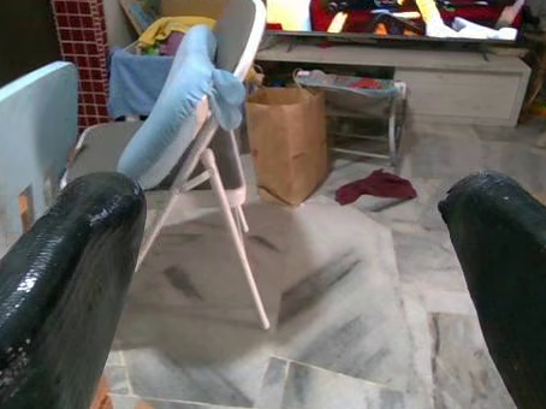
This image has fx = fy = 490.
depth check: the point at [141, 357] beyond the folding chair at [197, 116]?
yes

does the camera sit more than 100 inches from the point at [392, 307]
no

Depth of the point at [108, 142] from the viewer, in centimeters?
about 110.2 centimeters

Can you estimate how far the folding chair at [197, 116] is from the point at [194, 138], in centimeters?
about 5.0 centimeters

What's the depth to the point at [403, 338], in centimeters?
about 114.0 centimeters

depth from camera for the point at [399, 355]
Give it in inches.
about 43.4 inches

